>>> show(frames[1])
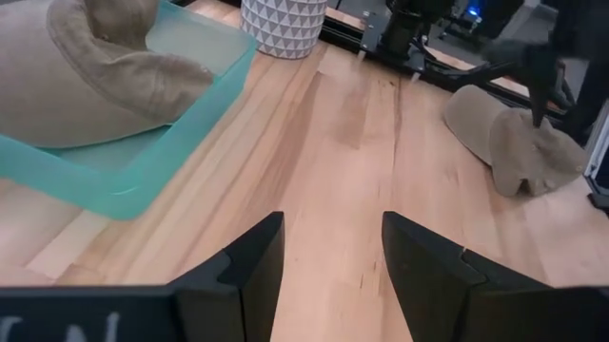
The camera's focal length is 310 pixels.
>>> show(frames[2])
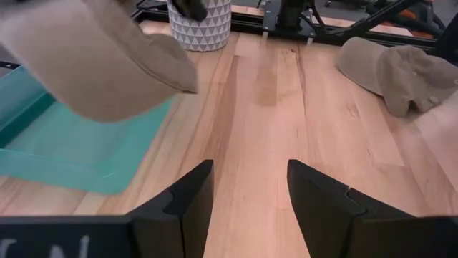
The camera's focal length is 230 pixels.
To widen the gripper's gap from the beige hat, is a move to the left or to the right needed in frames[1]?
Left
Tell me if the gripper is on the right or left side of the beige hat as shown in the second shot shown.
Left
